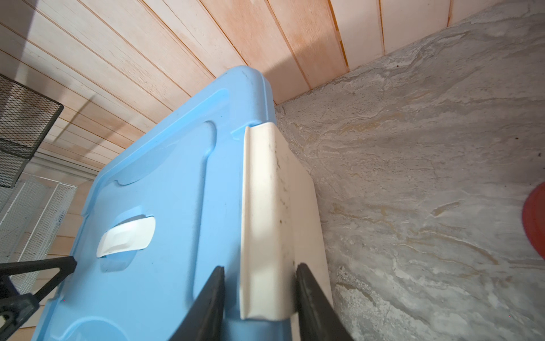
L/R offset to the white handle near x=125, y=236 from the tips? Probably 12.6cm to the left.
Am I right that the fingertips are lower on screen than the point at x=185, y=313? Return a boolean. False.
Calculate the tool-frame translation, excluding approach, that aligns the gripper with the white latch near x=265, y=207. You'd move 0.4cm to the right and 2.7cm up.
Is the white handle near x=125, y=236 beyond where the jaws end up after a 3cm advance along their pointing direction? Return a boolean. true
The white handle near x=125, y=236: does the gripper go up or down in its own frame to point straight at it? Shift down.
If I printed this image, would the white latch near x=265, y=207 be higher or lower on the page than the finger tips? The white latch near x=265, y=207 is higher in the image.
